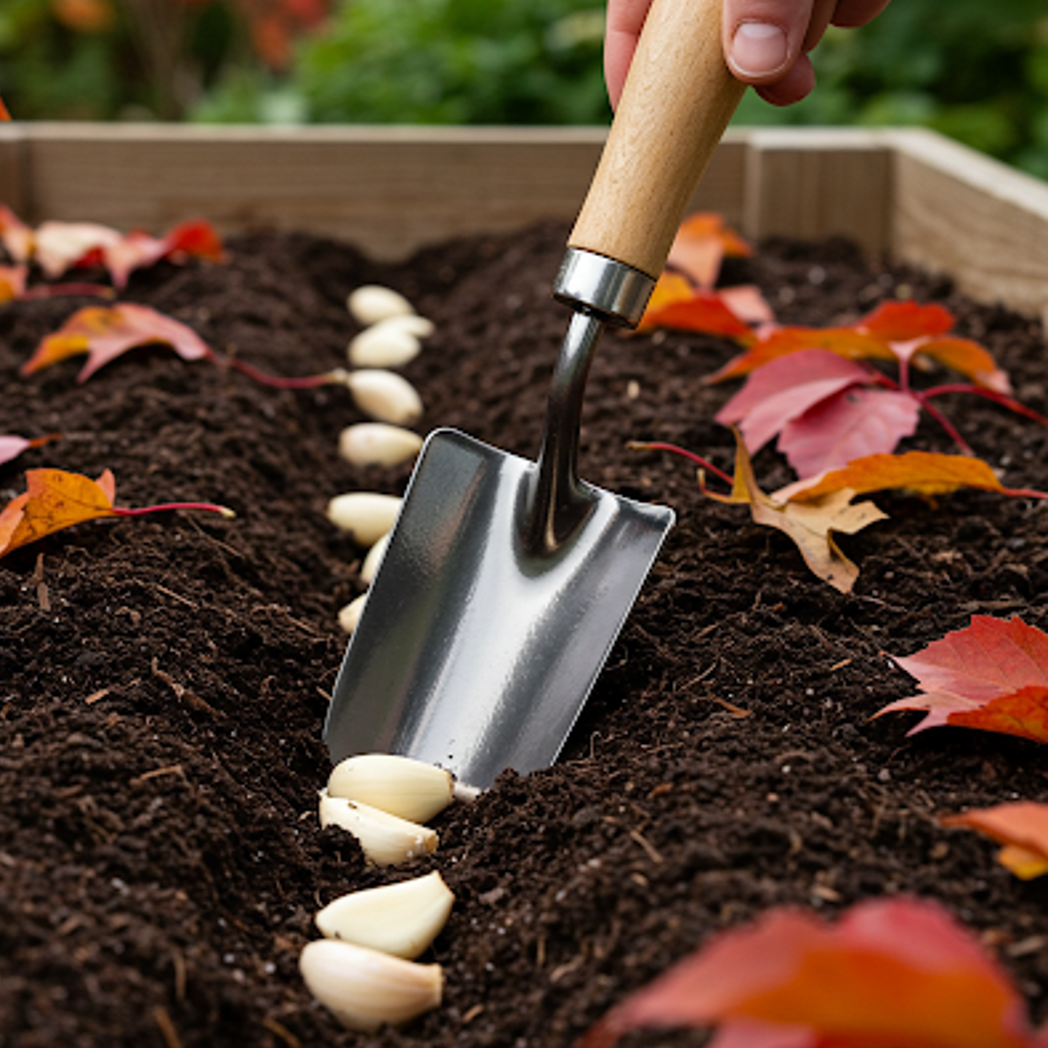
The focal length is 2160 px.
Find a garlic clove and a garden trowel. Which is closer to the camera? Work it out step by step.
Garlic clove: at (368, 982), depth ≈ 48.6 cm
Garden trowel: at (517, 522), depth ≈ 60.6 cm
Comparison: 48.6 < 60.6
Closer to the camera: garlic clove
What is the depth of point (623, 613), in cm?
57.2
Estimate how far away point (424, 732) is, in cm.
57.1
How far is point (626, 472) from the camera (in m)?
0.642
